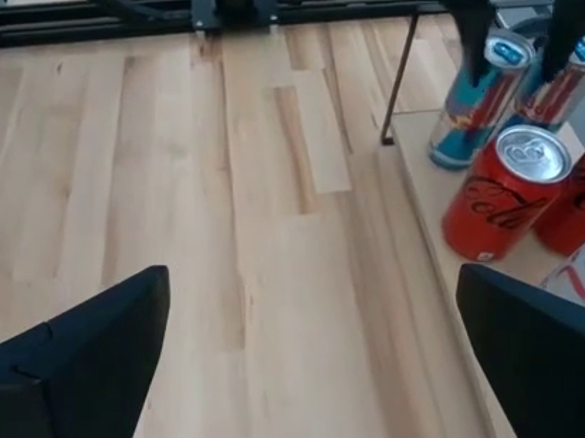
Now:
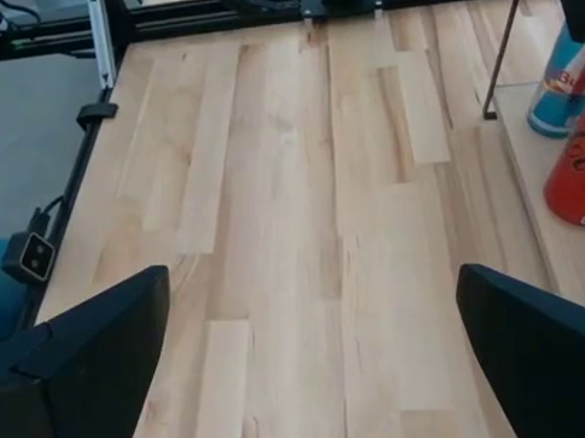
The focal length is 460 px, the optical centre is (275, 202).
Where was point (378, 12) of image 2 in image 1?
[273, 27]
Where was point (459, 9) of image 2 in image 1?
[353, 28]
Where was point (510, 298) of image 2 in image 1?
on the gripper
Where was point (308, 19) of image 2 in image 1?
[200, 31]
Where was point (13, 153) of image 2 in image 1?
out of view
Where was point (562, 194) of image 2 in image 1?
[461, 232]
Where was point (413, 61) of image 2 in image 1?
[311, 81]
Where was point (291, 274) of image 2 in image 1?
[190, 323]
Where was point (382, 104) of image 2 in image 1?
[281, 127]
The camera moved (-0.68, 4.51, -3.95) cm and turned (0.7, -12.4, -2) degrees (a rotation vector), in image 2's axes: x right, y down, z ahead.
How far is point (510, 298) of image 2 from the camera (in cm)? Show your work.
Same point in image 1: it moves with the camera, so can't triangulate
Depth by eye ≈ 8.7 cm
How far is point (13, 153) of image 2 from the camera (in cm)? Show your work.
Same point in image 1: out of view, so can't triangulate
Depth by eye ≈ 188.0 cm
